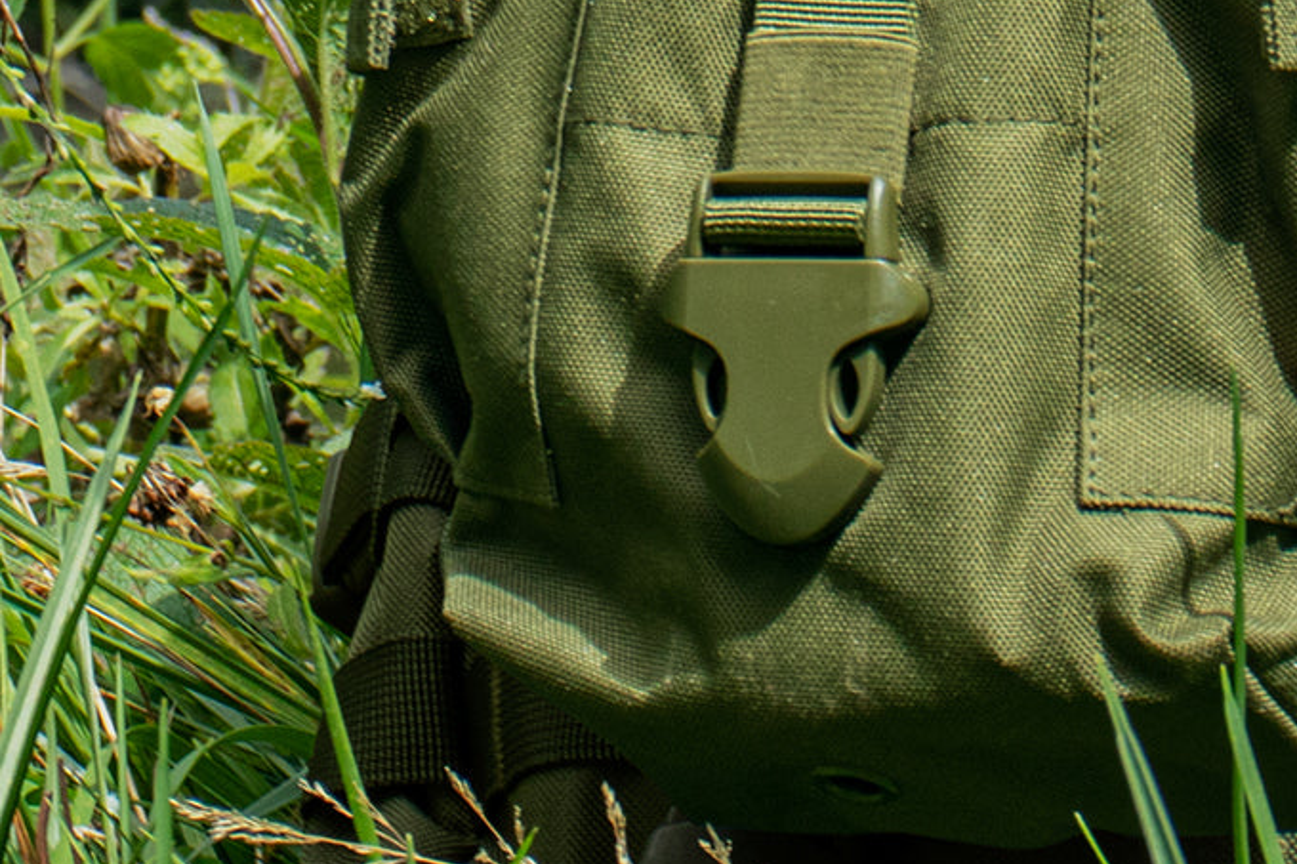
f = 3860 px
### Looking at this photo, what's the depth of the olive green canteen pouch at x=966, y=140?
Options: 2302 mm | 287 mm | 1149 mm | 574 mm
574 mm

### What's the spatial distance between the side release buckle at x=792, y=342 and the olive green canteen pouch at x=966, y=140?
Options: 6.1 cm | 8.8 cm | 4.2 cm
4.2 cm

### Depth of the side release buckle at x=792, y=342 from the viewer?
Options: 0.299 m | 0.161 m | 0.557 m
0.557 m

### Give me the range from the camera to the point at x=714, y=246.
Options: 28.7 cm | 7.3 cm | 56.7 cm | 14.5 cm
56.7 cm

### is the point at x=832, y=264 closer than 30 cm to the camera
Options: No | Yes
No

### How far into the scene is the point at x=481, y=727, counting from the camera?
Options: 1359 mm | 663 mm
663 mm

